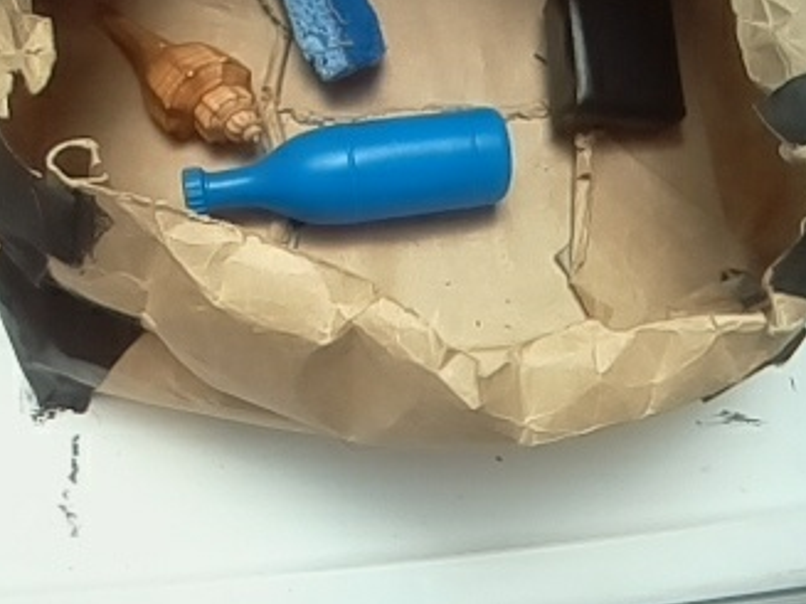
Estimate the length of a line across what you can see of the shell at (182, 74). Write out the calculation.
Actual span ~ 3.2 cm
Edges: (164, 132), (193, 42)
Apparent span = sqrt((193 - 164)**2 + (132 - 42)**2) = 95 px
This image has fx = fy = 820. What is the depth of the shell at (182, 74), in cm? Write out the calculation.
Depth = focal length * actual span / apparent span = 820 * 3.2 / 95 = 27.6 cm
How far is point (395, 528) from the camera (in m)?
0.29
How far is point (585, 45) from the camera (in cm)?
27.4
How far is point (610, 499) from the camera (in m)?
0.29
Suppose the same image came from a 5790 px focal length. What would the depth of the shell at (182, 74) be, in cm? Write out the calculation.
Depth = focal length * actual span / apparent span = 5790 * 3.2 / 95 = 195.0 cm
